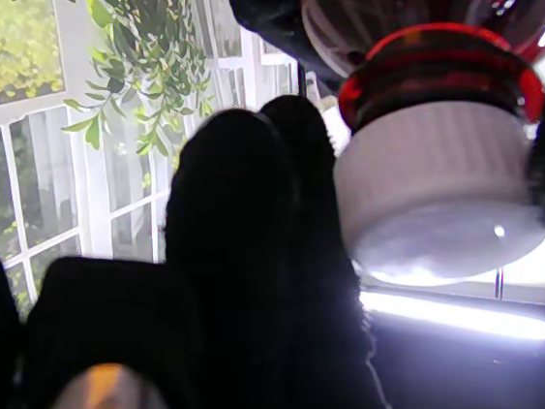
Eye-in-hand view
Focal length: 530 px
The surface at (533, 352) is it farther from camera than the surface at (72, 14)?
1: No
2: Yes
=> 2: Yes
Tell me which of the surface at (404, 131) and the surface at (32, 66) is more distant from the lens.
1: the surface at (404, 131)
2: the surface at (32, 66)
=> 2: the surface at (32, 66)
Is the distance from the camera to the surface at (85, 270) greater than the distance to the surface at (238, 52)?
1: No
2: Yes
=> 1: No
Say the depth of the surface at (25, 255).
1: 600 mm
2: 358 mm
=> 1: 600 mm
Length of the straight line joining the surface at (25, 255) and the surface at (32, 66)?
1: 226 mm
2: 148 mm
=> 1: 226 mm
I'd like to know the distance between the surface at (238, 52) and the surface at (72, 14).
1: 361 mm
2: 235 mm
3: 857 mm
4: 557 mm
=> 4: 557 mm
